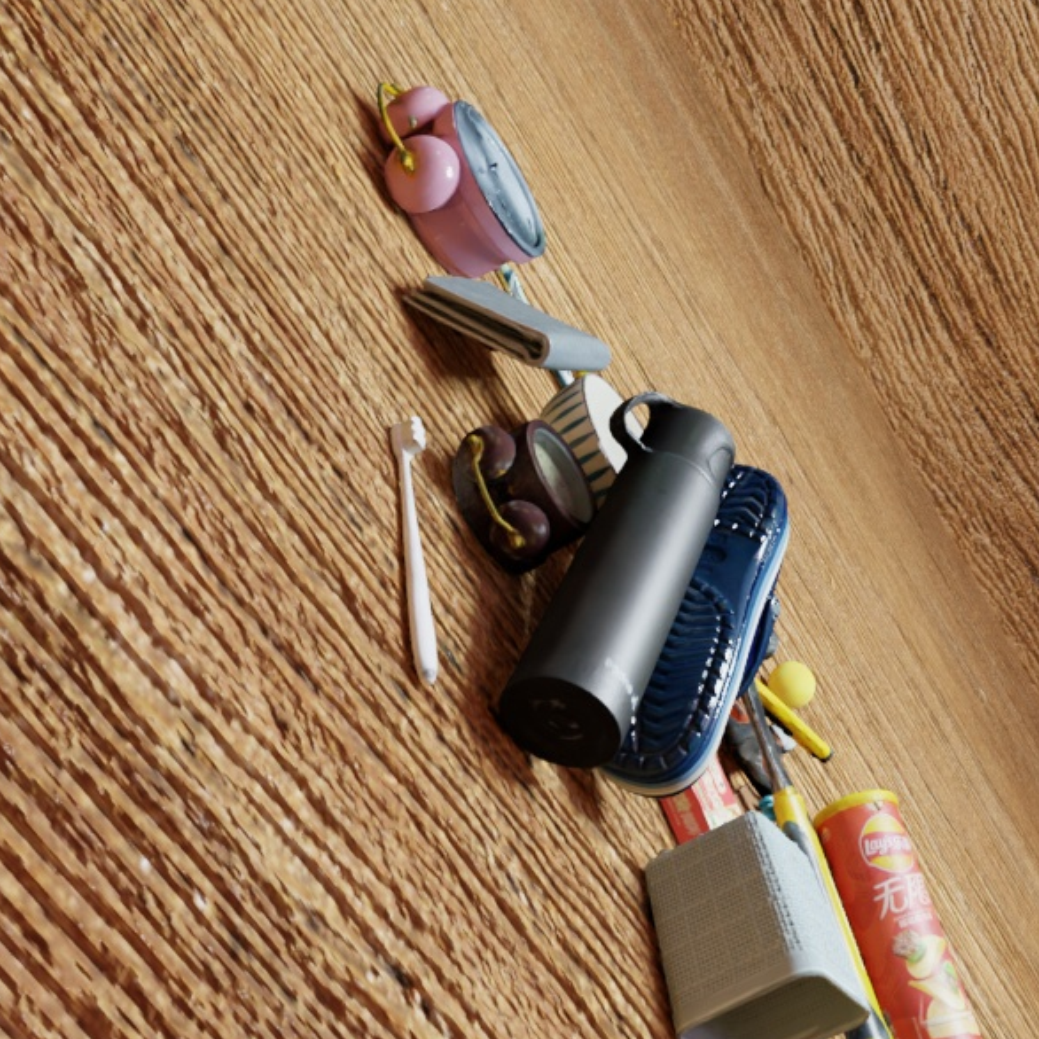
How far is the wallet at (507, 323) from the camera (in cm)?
104.3
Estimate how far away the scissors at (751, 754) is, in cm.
127.0
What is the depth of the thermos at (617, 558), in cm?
91.2
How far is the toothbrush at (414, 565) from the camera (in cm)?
83.3
